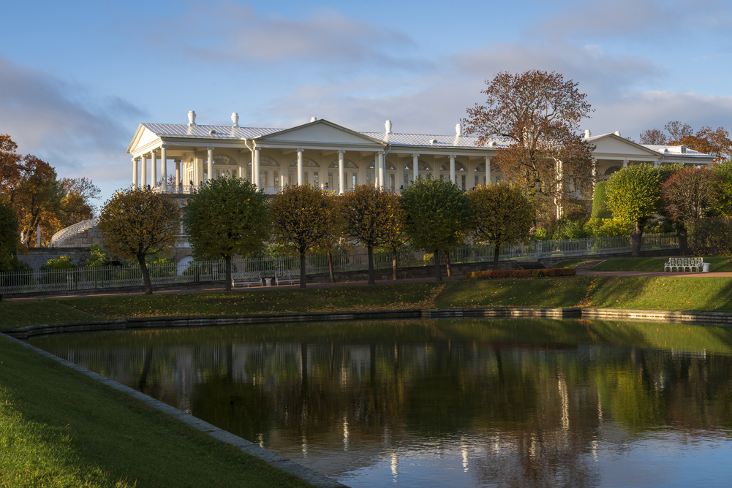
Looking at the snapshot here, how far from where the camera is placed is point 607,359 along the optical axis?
630 inches

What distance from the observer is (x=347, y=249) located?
1635 inches

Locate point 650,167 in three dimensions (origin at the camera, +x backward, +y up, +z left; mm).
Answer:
(-47042, 5600, -20840)

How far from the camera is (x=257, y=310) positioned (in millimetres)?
31278

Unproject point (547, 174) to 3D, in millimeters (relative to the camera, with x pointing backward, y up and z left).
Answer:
(-45107, 4910, -12746)

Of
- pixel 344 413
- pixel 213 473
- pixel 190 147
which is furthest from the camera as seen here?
pixel 190 147

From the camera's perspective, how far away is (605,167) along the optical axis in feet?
239

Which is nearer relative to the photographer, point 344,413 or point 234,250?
point 344,413

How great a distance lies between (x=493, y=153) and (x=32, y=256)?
44104 millimetres

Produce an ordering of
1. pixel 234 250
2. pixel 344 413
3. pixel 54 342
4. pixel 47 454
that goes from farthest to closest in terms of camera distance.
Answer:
pixel 234 250
pixel 54 342
pixel 344 413
pixel 47 454

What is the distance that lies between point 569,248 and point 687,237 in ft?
25.1

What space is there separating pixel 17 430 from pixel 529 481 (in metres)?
5.48

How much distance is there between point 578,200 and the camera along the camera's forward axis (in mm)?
48244

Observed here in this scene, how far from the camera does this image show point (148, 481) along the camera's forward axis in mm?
5728

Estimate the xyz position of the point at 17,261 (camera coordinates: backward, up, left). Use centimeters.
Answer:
(-3815, -107, 2076)

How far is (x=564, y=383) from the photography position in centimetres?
1305

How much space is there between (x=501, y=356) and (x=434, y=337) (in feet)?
15.6

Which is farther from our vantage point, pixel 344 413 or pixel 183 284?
pixel 183 284

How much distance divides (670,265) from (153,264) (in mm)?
30659

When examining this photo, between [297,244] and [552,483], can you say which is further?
[297,244]

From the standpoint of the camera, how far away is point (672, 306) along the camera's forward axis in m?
27.2

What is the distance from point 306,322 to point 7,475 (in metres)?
23.2

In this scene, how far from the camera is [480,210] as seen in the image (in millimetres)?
39431
